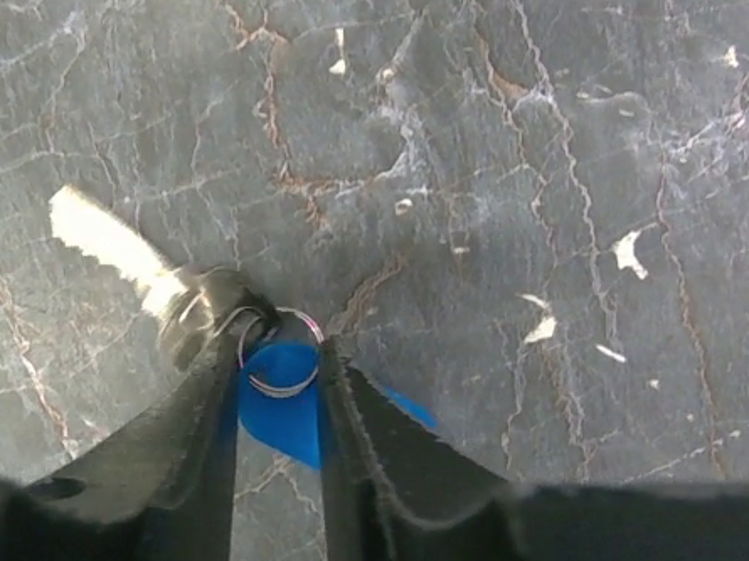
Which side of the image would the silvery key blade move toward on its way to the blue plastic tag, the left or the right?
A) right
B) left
A) right

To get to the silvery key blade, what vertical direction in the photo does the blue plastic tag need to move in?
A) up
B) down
A) up

